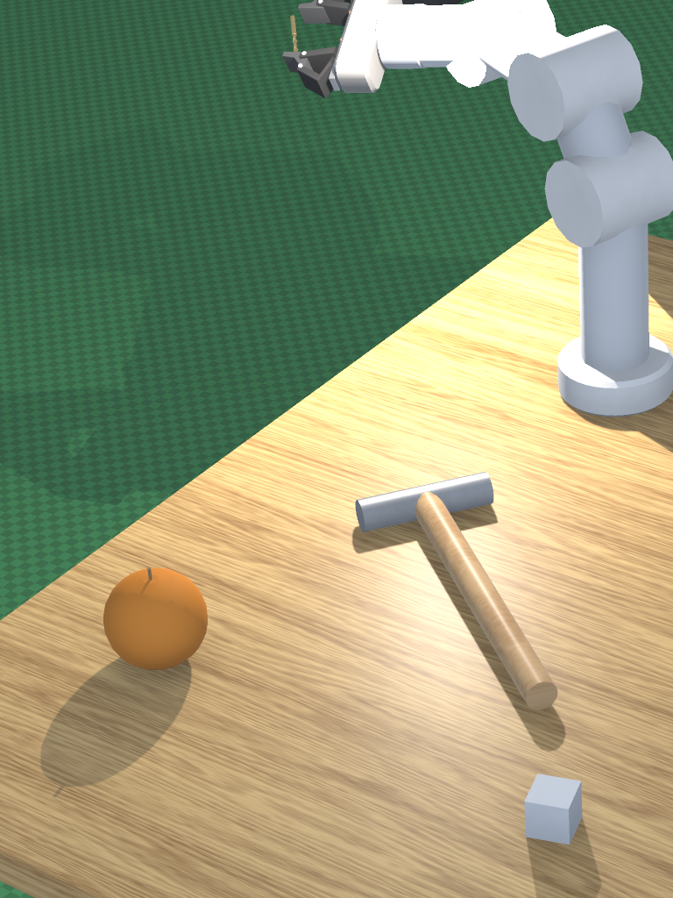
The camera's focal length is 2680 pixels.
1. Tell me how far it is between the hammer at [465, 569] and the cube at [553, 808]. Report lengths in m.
0.30 m
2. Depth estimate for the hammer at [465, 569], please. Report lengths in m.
2.08 m
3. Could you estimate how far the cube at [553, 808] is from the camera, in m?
1.82 m
